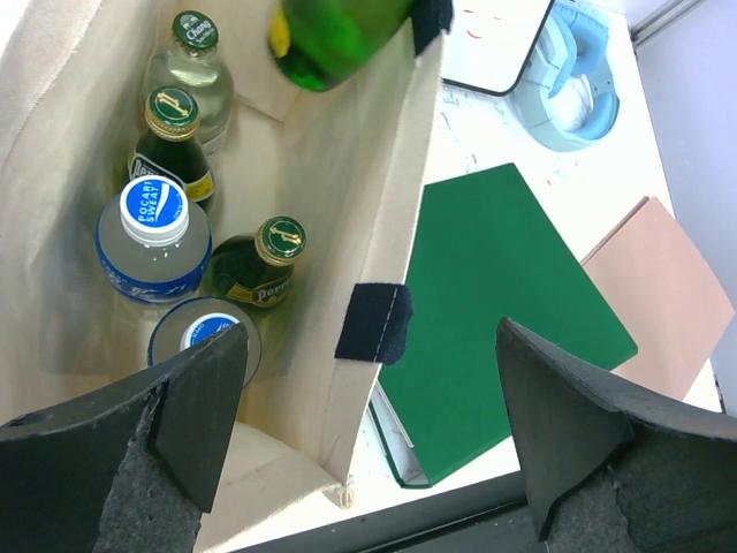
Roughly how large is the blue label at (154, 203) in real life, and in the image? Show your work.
True size: about 2.3 cm
Endpoints: (144, 225), (165, 182)
Size in pixels = sqrt((165 - 144)^2 + (225 - 182)^2) = 48 px
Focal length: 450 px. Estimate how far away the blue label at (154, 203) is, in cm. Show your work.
Depth = focal length * true size / size in pixels = 450 * 2.3 / 48 = 21.6 cm
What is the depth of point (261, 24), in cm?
32.8
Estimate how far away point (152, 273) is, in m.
0.243
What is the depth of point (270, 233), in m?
0.257
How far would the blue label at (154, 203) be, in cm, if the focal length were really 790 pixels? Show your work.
Depth = focal length * true size / size in pixels = 790 * 2.3 / 48 = 37.9 cm
